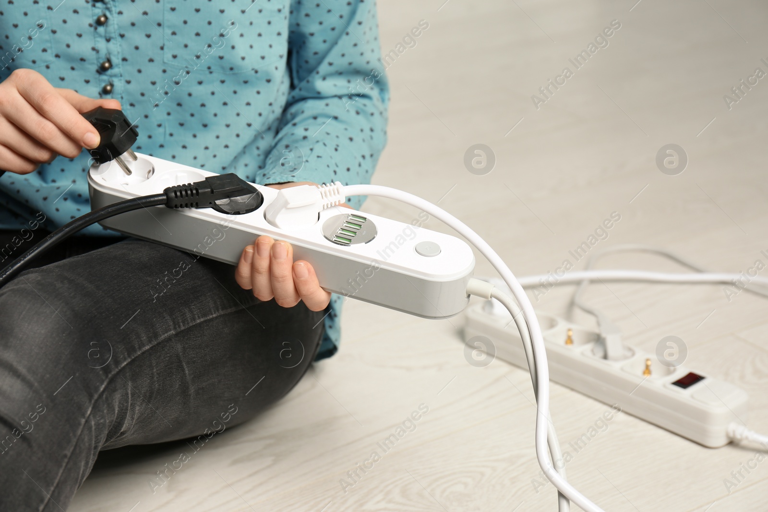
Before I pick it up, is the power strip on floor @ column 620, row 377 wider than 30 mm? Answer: Yes.
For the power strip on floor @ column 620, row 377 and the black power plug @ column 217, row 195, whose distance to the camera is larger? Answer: power strip on floor
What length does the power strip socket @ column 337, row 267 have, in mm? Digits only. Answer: 289
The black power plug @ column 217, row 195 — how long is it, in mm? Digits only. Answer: 76
